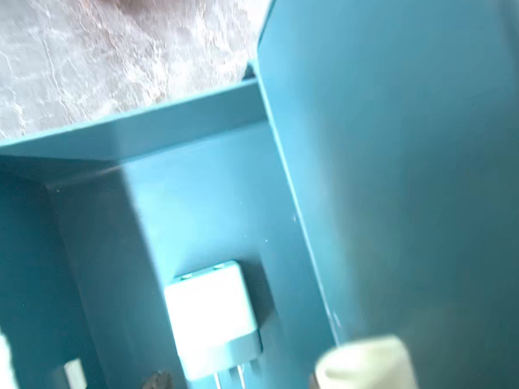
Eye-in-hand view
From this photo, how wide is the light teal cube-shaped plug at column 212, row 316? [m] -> About 0.041 metres.
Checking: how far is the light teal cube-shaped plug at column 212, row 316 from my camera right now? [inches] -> Looks like 5.7 inches.
